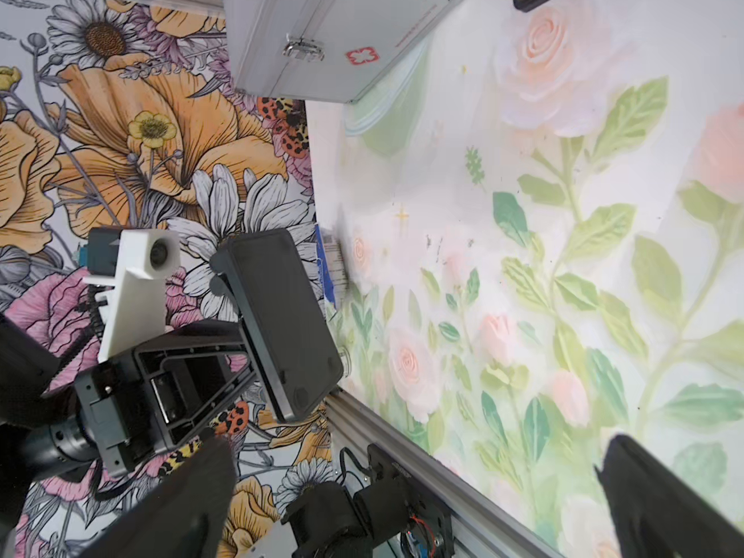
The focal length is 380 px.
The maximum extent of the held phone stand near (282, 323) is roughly 11.0 cm.
